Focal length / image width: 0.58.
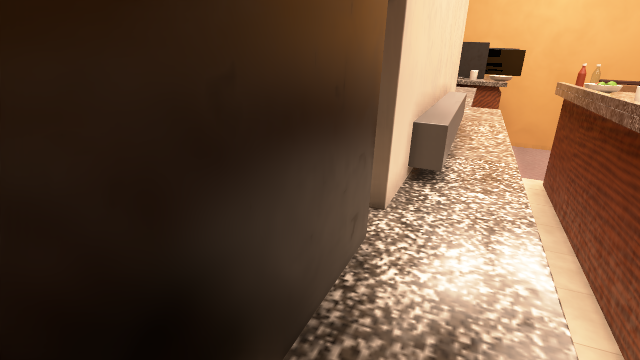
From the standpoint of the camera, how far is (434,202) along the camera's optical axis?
0.49m

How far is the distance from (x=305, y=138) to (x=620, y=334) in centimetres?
201.2

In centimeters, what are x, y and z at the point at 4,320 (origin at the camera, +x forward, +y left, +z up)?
(7.8, 6.6, -2.9)

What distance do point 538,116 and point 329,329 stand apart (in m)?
5.88

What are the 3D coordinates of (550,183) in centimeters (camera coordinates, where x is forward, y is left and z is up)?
(337.4, -206.8, -3.1)

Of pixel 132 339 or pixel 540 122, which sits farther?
pixel 540 122

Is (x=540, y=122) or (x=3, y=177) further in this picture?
(x=540, y=122)

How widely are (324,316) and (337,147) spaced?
12.1 centimetres

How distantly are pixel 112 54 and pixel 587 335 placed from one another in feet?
6.93

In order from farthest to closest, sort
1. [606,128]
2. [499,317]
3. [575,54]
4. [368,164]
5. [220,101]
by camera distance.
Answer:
1. [575,54]
2. [606,128]
3. [368,164]
4. [499,317]
5. [220,101]

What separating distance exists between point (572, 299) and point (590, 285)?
0.706ft

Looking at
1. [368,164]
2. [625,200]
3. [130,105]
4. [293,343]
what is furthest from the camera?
[625,200]

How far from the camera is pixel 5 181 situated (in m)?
0.07

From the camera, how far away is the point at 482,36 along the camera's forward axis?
5.20 meters

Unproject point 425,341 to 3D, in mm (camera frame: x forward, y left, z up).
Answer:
(249, -70, -107)

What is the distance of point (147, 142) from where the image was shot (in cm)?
10.5

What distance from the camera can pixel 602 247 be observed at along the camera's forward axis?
6.402 feet

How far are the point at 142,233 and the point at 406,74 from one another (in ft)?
1.30

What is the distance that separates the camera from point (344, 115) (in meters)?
0.26

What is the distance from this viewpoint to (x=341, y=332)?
0.834ft

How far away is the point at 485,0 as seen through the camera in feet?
16.64

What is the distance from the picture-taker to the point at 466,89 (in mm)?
3304

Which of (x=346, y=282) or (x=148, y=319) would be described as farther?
(x=346, y=282)
